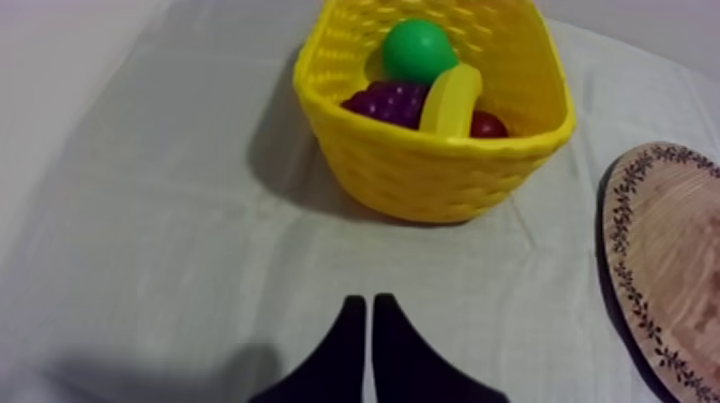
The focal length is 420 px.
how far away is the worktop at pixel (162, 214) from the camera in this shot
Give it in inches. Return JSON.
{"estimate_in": 12.2}

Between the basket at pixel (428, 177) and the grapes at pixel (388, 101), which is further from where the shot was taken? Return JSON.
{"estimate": "grapes"}

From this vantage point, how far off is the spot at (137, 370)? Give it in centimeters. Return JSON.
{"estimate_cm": 23.7}

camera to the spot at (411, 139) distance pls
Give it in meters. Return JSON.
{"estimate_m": 0.213}

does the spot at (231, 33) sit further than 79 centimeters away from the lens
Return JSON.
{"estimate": false}

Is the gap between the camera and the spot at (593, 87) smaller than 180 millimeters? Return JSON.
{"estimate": false}

